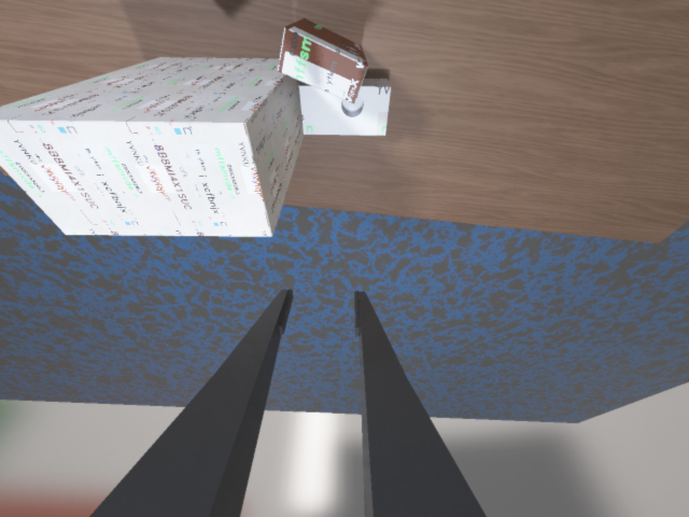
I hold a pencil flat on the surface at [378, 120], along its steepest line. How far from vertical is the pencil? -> 90 deg
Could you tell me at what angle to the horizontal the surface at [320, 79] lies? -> 0 deg
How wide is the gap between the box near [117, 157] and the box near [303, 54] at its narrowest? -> 0.009 m
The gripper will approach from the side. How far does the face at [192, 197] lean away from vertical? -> 90 deg
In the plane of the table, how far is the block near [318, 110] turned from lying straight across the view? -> 1 deg
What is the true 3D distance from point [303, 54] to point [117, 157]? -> 0.166 m
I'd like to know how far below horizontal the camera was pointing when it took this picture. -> 46 deg
